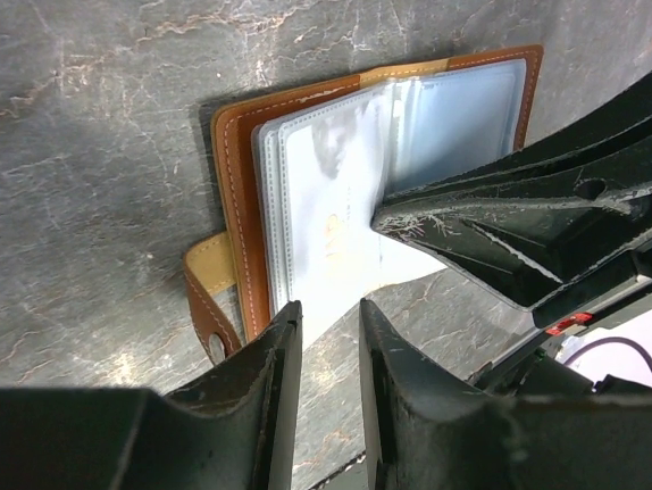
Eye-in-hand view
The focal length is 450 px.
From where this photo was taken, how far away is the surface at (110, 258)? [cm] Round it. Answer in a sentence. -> The distance between the lens and the surface at (110, 258) is 13 cm.
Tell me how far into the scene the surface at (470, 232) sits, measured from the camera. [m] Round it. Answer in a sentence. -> In this image, the depth of the surface at (470, 232) is roughly 0.18 m.
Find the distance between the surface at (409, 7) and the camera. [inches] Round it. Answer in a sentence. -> Relative to the camera, the surface at (409, 7) sits at a depth of 6 in.
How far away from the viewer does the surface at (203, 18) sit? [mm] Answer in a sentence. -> Looking through the camera, the surface at (203, 18) is about 117 mm away.
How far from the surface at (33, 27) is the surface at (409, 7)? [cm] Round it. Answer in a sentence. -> The segment joining the surface at (409, 7) and the surface at (33, 27) has a length of 12 cm.
